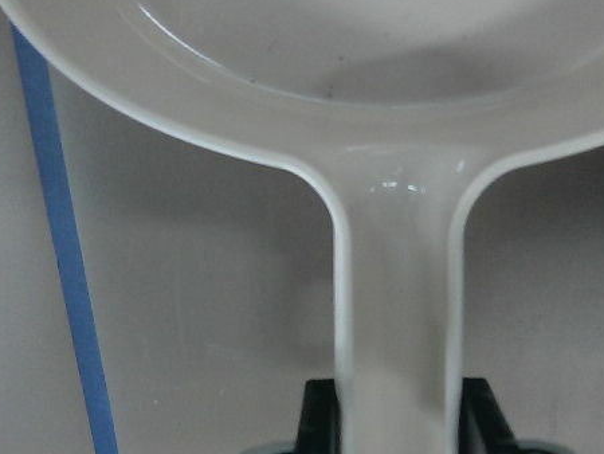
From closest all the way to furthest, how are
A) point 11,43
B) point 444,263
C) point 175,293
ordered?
point 444,263 → point 11,43 → point 175,293

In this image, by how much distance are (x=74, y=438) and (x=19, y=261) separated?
0.08 metres

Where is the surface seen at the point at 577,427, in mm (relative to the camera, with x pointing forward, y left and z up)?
(250, -115, -84)

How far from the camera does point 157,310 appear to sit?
24.6 centimetres

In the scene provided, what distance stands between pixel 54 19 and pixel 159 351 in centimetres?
13.4

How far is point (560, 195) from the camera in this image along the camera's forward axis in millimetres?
222

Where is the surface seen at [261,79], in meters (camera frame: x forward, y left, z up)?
(0.201, 0.013, 0.046)

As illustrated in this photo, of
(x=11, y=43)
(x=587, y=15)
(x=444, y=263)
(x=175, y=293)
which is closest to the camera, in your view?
(x=444, y=263)

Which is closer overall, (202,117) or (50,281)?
(202,117)

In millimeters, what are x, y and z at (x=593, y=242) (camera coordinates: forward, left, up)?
(226, -109, -6)

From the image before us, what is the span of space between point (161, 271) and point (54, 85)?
2.93 inches

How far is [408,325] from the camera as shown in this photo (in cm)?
15.5

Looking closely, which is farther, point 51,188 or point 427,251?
point 51,188

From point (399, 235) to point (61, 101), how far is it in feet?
0.44

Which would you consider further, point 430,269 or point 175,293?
point 175,293

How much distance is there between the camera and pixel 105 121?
0.743 feet

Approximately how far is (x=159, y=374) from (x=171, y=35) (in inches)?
5.16

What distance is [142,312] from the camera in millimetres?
247

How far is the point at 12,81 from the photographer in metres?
0.23

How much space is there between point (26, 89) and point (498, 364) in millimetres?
201

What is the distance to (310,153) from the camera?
15.6 centimetres

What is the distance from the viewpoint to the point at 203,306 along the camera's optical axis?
0.24 metres

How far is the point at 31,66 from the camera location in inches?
8.78
